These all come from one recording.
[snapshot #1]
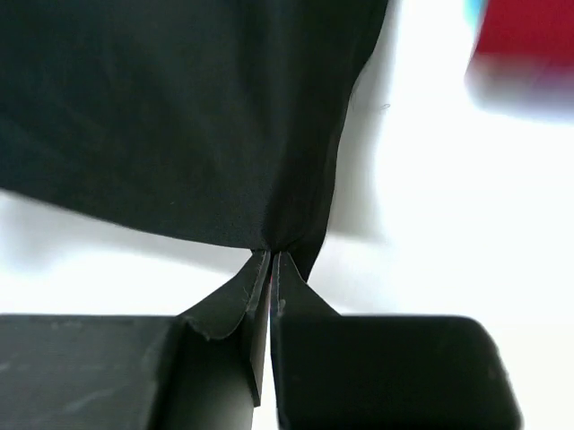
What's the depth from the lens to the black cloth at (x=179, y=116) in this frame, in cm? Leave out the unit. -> 32.5
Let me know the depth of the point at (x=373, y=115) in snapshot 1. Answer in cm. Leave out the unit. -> 34.3
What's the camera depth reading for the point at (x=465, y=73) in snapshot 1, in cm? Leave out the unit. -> 31.8
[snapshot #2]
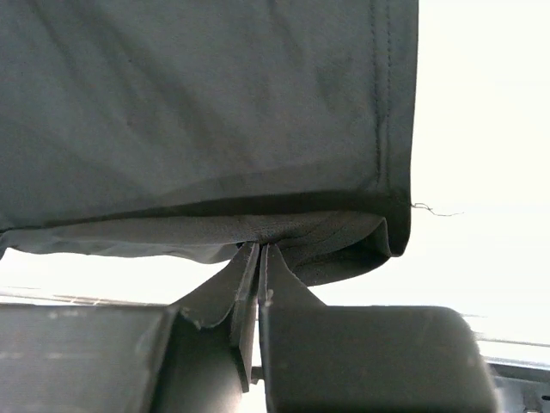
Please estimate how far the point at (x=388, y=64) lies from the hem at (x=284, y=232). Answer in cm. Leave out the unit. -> 10.0
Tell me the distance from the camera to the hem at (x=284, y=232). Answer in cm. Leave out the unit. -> 19.3
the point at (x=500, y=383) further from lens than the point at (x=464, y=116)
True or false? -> True
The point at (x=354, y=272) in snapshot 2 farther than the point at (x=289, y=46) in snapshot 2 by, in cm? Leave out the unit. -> 3.4
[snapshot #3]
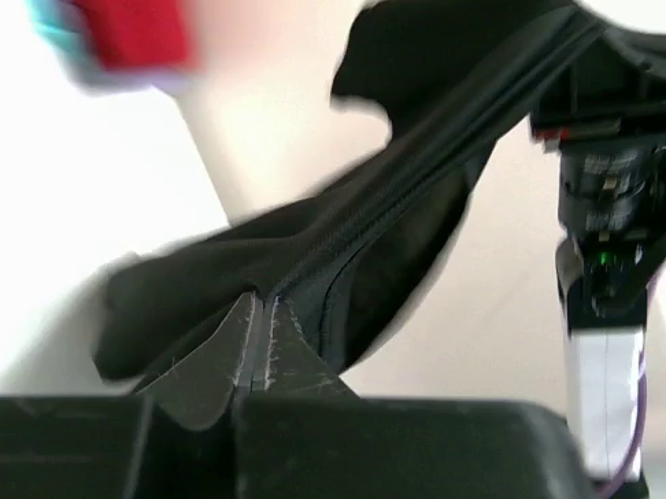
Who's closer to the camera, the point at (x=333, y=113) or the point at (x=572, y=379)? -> point at (x=572, y=379)
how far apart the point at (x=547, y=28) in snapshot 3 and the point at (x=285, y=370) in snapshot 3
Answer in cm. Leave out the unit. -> 29.6
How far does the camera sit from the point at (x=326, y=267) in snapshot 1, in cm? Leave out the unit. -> 35.1
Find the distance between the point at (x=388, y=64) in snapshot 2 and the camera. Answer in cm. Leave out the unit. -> 14.8
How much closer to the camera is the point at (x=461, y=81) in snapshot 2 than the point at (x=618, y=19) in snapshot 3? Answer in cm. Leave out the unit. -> 53.3
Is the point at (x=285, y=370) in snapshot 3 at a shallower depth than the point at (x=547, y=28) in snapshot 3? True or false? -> True
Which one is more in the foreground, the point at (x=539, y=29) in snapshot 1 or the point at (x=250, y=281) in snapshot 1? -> point at (x=250, y=281) in snapshot 1
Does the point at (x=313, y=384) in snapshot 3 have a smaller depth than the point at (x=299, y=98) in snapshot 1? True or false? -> True
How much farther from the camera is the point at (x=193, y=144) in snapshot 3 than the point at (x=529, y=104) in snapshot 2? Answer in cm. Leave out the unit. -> 68.7
